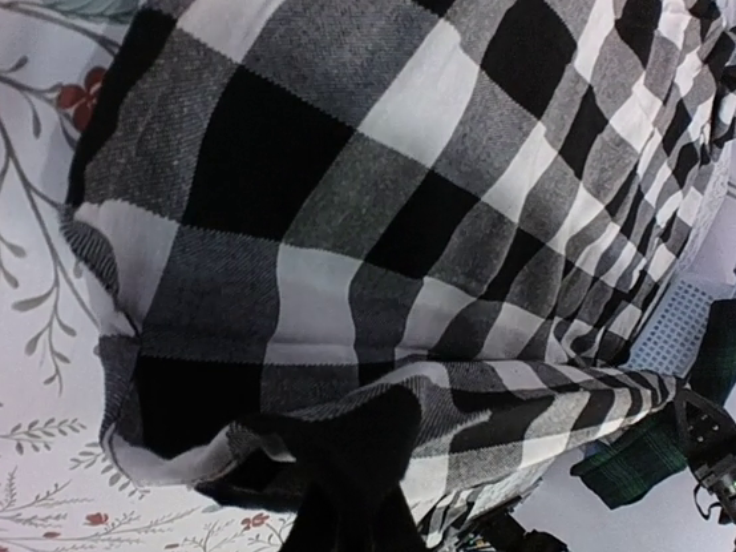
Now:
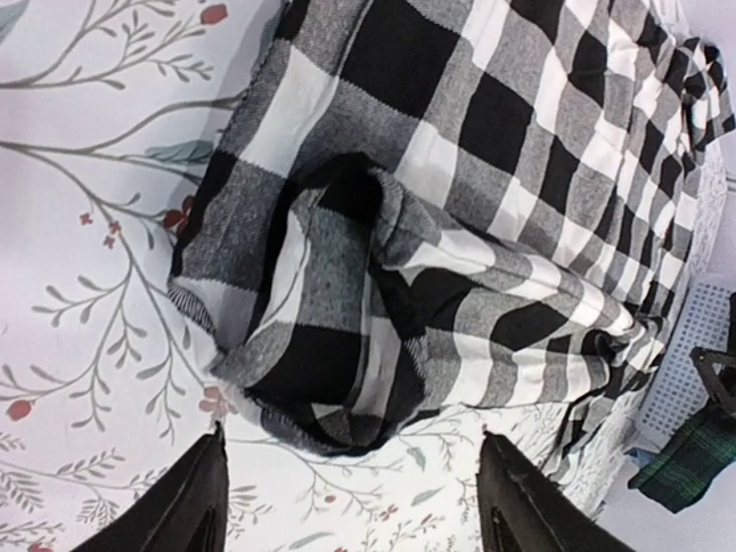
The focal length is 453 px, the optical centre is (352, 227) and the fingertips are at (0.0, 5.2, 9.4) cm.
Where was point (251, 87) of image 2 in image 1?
out of view
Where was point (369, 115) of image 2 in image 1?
out of view
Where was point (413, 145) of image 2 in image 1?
[425, 49]
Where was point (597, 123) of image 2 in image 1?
[635, 84]
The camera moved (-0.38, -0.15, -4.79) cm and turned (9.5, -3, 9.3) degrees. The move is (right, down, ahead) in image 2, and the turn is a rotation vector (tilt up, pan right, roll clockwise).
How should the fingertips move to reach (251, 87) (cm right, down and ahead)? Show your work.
Same point in image 1: out of view, so can't triangulate
Depth by eye ~ 13.3 cm
Right of the camera ~ -3.1 cm
Down from the camera ~ -4.3 cm
Offset = (right, down, depth) - fingertips = (-3.1, -4.3, 13.3) - (0.0, 5.2, 9.4) = (-3.1, -9.5, 3.9) cm
Would the fingertips close on that exact spot? no
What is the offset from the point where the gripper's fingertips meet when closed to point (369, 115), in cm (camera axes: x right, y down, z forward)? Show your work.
Same point in image 1: out of view, so can't triangulate
Depth by eye ~ 16.1 cm
Right of the camera ~ 0.7 cm
Down from the camera ~ -4.1 cm
Offset = (right, down, depth) - fingertips = (0.7, -4.1, 16.1) - (0.0, 5.2, 9.4) = (0.7, -9.3, 6.7) cm
Would the fingertips close on that exact spot? no
